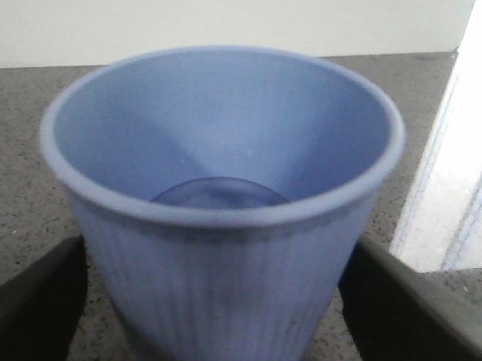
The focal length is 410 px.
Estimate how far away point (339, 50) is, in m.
0.403
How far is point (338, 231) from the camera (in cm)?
7.5
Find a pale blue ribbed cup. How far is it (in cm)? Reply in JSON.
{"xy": [224, 277], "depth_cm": 7.0}
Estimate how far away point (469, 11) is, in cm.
39.4
